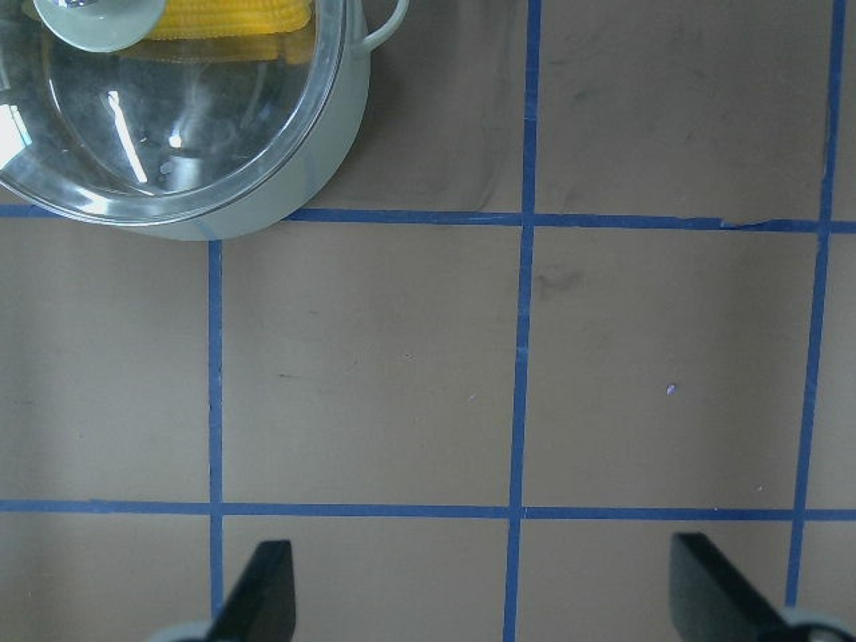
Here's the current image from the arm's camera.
Query: How much lateral travel brings the tool tip in line with the yellow corn located at (x=189, y=19)?
A: right 16 centimeters
B: left 16 centimeters
Result: B: left 16 centimeters
Query: Seen from my wrist camera, is the yellow corn located at (x=189, y=19) above or below my line, and how far?
A: down 22 centimeters
B: up 22 centimeters
Result: B: up 22 centimeters
Query: Measured only along the gripper's pointing direction, how far away from the fingertips is the yellow corn located at (x=189, y=19)?
A: 25 centimeters
B: 15 centimeters
C: 40 centimeters
Result: A: 25 centimeters
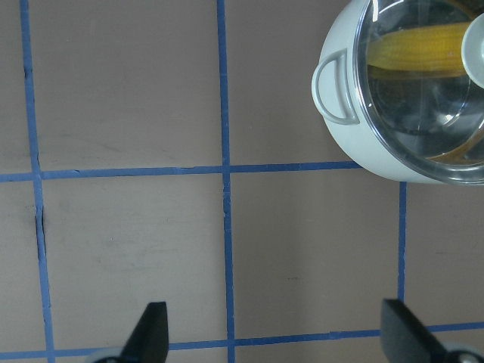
Query: How much lateral travel brings the tool tip in line with the yellow corn?
A: left 18 centimeters
B: right 18 centimeters
Result: B: right 18 centimeters
Query: Seen from my wrist camera, is the yellow corn above or below my line, and how far?
A: down 18 centimeters
B: up 18 centimeters
Result: B: up 18 centimeters
Query: Measured only along the gripper's pointing direction, how far away from the fingertips is the yellow corn?
A: 43 centimeters
B: 23 centimeters
C: 82 centimeters
D: 154 centimeters
Result: B: 23 centimeters
